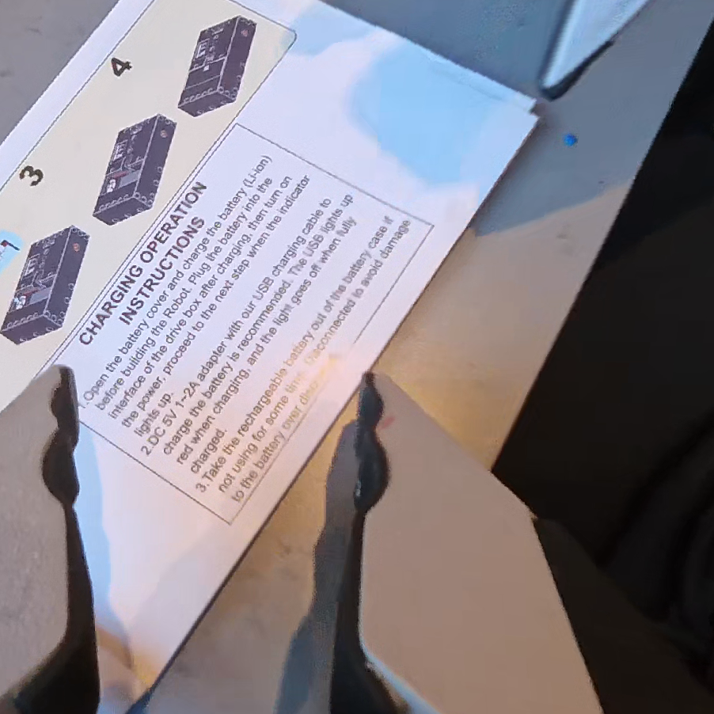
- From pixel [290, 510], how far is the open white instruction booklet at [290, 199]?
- About 9 cm apart.
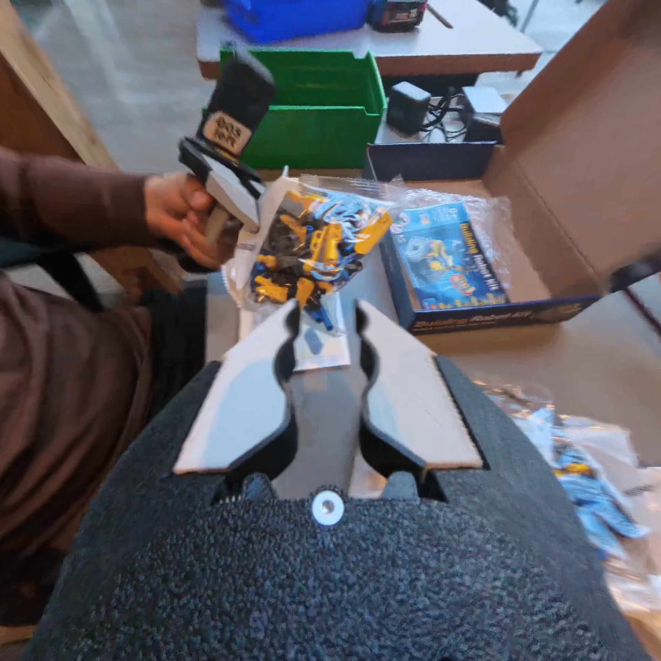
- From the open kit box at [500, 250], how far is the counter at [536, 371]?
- About 18 cm apart.
